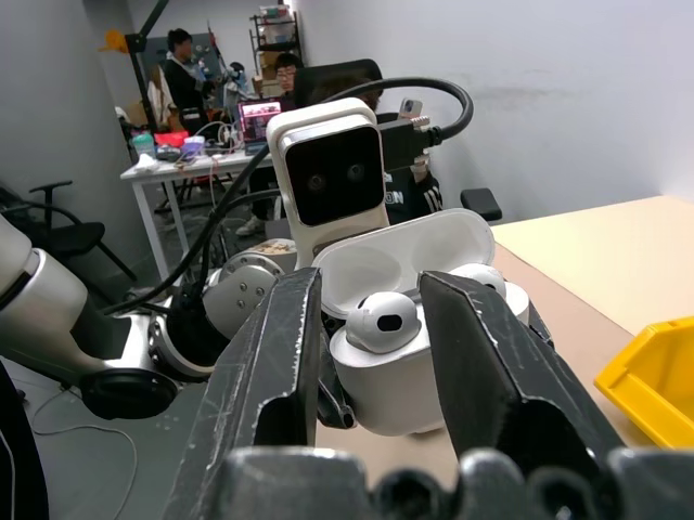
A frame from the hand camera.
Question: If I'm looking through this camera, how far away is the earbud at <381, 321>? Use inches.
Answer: Approximately 5.1 inches.

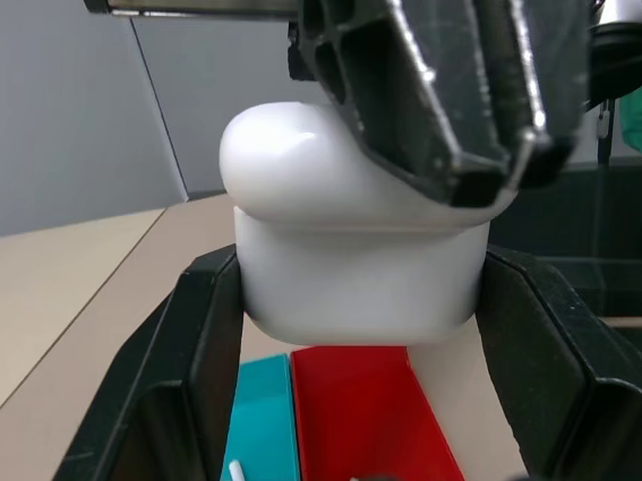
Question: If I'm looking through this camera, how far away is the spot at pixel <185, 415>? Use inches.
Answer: Approximately 2.4 inches.

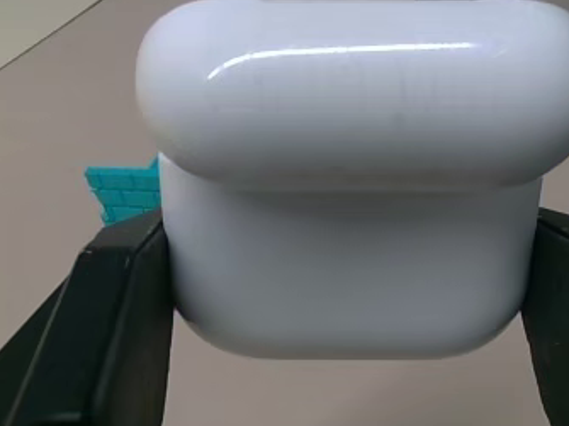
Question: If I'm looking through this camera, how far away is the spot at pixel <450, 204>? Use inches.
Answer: Approximately 3.2 inches.

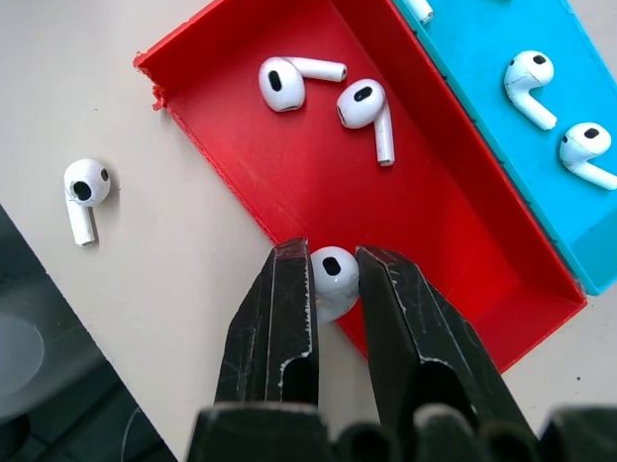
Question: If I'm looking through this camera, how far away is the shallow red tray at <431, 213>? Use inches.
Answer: Approximately 5.8 inches.

